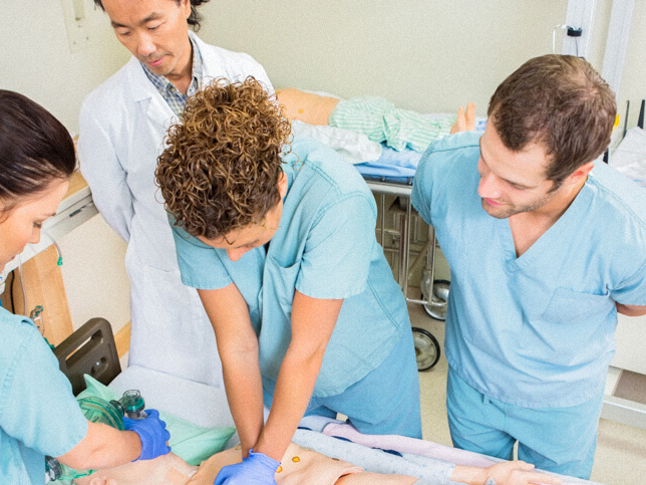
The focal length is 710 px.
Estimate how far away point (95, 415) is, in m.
1.608
